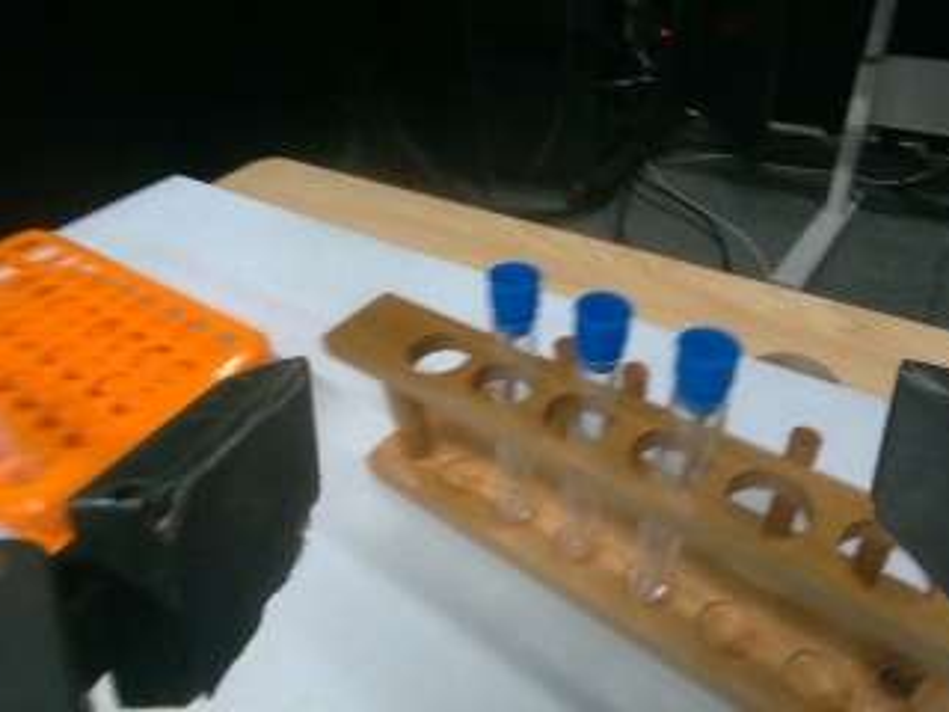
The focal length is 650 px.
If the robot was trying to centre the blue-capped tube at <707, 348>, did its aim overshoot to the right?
no
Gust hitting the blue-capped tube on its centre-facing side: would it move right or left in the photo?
right
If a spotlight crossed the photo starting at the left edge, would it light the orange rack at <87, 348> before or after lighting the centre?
before
